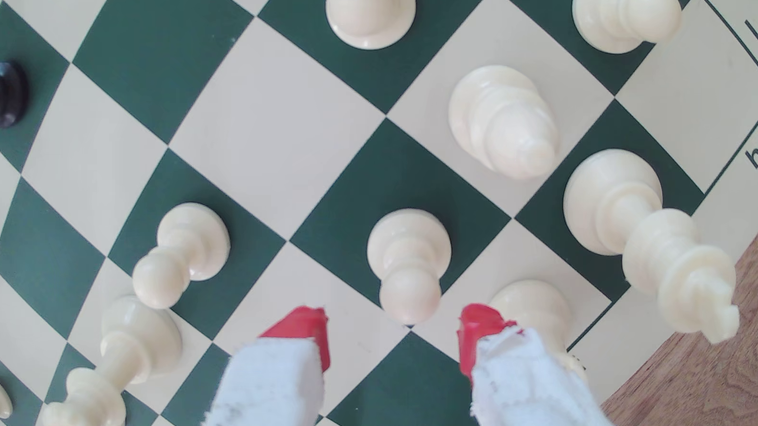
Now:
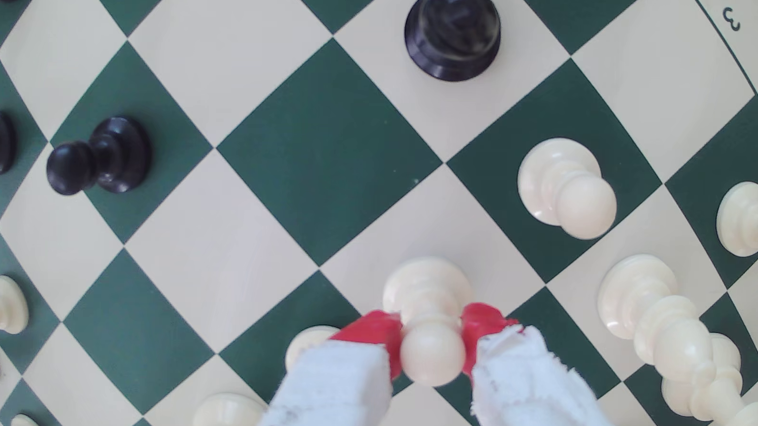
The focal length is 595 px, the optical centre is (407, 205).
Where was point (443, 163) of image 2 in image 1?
[255, 17]
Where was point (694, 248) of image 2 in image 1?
[555, 52]
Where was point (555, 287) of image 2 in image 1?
[398, 117]
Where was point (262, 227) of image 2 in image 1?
[116, 121]
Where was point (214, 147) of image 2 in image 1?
[70, 62]
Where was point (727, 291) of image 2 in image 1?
[615, 97]
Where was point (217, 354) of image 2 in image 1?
[106, 257]
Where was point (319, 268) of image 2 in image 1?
[167, 146]
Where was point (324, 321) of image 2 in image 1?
[184, 199]
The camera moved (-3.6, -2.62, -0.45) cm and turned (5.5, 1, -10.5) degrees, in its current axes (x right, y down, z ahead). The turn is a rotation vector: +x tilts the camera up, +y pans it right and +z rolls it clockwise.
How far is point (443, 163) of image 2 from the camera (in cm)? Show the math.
Same point in image 1: (255, 17)
Lens distortion: too large to triangulate
Depth ≈ 12.7 cm
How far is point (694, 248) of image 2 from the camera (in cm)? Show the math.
Same point in image 1: (555, 52)
Lens distortion: too large to triangulate
Depth ≈ 12.9 cm
